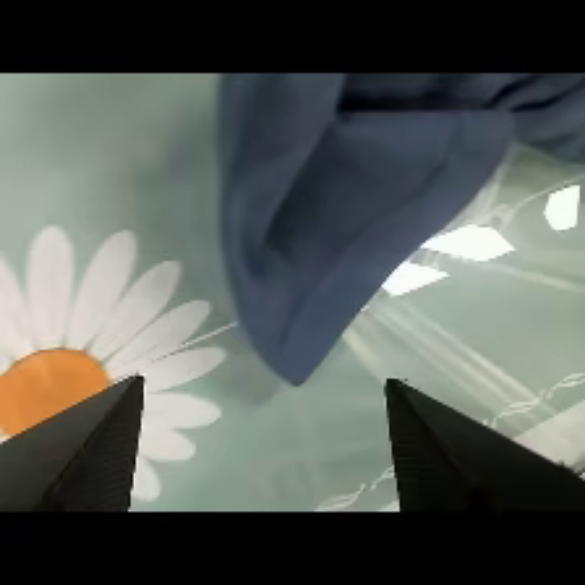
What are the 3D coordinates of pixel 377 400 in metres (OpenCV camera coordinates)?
(0.046, 0.043, 0.276)

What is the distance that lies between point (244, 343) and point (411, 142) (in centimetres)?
9.4

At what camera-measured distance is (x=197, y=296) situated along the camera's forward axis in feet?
0.719

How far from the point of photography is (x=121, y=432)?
107 millimetres

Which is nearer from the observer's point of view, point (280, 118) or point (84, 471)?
point (84, 471)

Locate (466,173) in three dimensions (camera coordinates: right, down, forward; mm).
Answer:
(61, -41, 197)

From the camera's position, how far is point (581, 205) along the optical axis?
10.97 inches

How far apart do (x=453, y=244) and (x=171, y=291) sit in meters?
0.119

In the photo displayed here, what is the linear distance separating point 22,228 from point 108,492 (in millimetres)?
112

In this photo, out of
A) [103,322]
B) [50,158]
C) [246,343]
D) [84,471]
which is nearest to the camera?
[84,471]

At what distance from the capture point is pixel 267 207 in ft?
0.602

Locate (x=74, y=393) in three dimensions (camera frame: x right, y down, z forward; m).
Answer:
(-0.067, 0.031, 0.214)

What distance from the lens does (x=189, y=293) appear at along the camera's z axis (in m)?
0.218

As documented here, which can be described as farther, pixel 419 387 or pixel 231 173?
pixel 419 387

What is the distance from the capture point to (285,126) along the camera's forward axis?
0.161 metres

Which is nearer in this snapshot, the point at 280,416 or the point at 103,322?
the point at 103,322

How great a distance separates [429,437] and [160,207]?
132 mm

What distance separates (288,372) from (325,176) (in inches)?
2.91

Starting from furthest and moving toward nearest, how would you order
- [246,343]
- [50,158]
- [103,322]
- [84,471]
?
[246,343], [103,322], [50,158], [84,471]

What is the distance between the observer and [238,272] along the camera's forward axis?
0.641ft

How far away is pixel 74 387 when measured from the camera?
8.38 inches

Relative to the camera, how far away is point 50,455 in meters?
0.084

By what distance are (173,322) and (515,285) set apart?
0.158 m
